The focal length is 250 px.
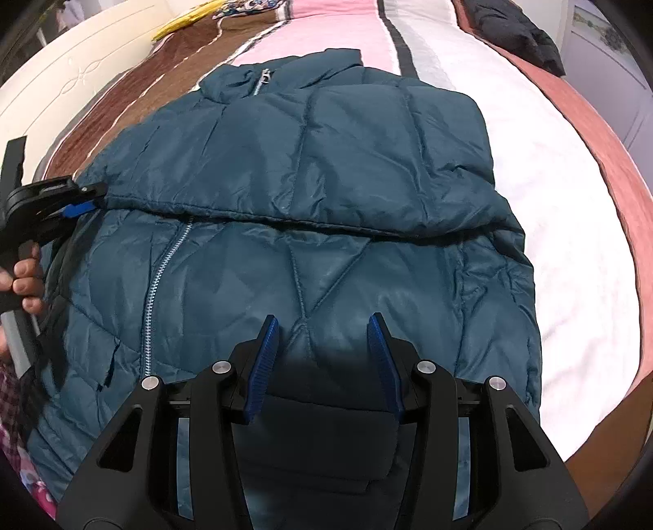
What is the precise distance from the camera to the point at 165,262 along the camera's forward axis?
162 mm

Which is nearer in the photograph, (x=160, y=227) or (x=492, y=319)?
(x=492, y=319)

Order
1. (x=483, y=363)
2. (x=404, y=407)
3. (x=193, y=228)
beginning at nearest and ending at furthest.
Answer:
1. (x=404, y=407)
2. (x=483, y=363)
3. (x=193, y=228)

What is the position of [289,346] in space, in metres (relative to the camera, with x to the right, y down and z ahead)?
(-0.020, 0.047, 0.134)

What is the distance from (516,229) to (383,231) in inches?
4.06

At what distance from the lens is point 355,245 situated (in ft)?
0.506

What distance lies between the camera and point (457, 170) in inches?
5.86

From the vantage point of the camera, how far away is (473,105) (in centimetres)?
17.7

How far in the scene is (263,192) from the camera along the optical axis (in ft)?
0.526

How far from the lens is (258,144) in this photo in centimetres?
17.8

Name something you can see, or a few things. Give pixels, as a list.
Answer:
- dark garment (518, 29)
- bed (550, 203)

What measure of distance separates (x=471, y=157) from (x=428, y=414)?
172 millimetres

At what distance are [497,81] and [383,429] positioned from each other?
0.522 m

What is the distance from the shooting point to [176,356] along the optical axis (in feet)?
0.442

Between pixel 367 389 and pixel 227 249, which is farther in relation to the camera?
pixel 227 249

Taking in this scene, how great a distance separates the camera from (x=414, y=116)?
16.9cm

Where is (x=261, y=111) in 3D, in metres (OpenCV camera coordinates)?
(-0.058, -0.138, 0.194)

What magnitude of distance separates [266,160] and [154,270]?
0.120 meters
